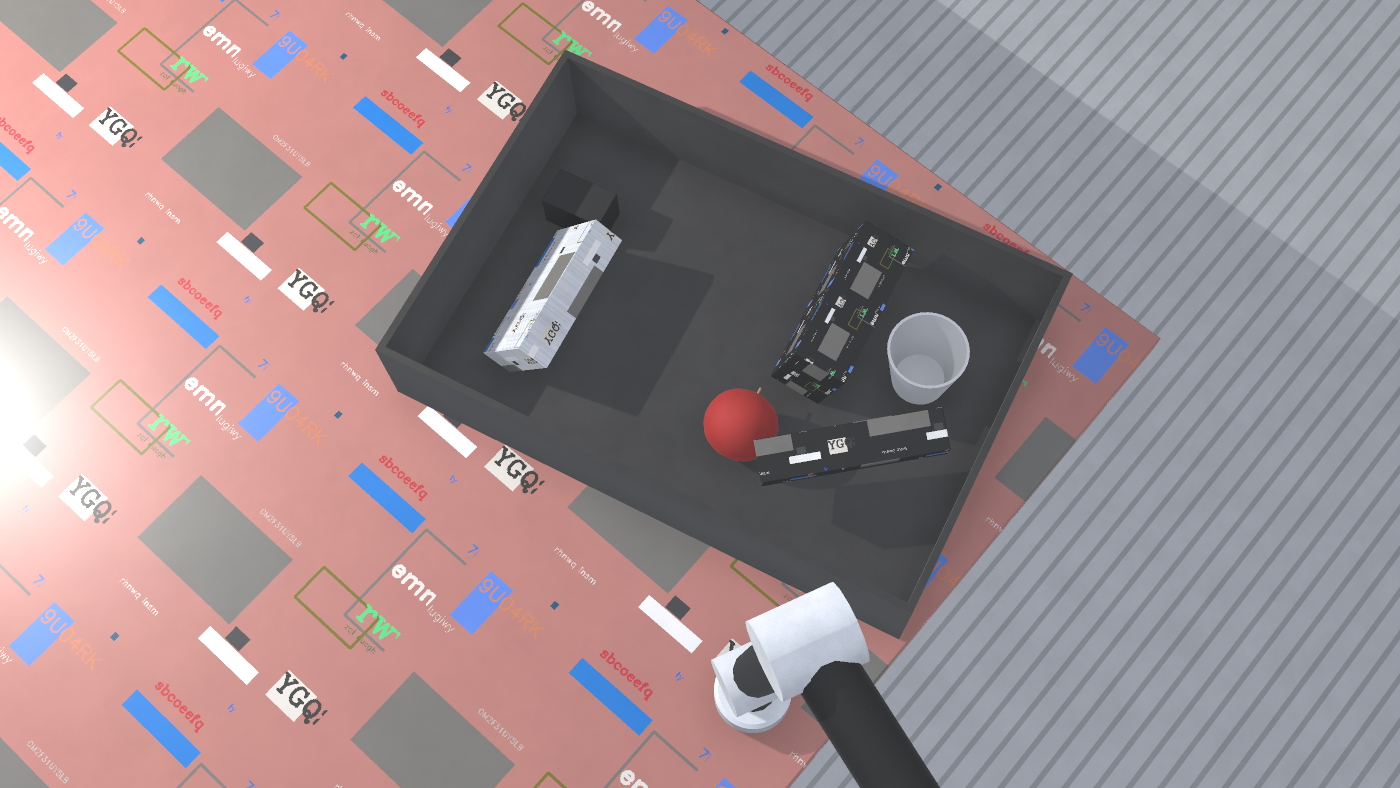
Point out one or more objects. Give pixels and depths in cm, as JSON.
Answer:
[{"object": "cup", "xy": [926, 356], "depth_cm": 168.9}]

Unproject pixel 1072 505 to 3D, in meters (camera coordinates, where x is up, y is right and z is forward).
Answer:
(-0.165, 0.551, 2.291)

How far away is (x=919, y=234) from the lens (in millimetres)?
1666

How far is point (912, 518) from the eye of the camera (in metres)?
1.629

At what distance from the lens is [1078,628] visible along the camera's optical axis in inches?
87.62

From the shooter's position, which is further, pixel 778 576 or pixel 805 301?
pixel 805 301

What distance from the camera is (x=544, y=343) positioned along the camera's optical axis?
63.51 inches

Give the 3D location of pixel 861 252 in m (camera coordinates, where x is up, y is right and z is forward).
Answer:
(0.148, 0.169, 1.622)

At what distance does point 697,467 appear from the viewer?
5.419 ft

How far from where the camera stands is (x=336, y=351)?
1708mm

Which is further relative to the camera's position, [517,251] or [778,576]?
[517,251]

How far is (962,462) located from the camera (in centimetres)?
165.0

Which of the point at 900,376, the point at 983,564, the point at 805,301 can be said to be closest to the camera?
the point at 900,376

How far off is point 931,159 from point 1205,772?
1023 millimetres

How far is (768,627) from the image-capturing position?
3.350 ft

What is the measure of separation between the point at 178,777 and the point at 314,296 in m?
0.533

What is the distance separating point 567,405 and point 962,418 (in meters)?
0.427

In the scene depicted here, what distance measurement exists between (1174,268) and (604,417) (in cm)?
115.3
